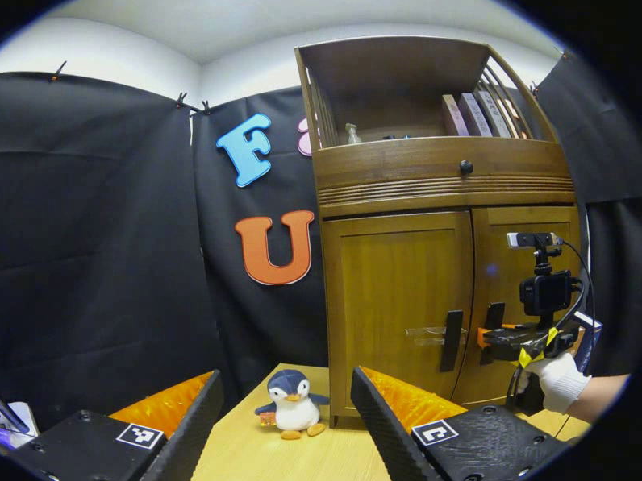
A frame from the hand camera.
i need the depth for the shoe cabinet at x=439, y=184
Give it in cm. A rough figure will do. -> 41 cm
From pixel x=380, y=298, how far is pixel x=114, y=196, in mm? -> 857 mm
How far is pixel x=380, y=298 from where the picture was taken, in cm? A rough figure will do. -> 44 cm
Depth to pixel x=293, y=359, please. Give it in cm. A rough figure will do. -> 95 cm
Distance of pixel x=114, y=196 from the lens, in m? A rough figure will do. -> 0.64 m
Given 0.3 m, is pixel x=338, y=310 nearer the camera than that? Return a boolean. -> False
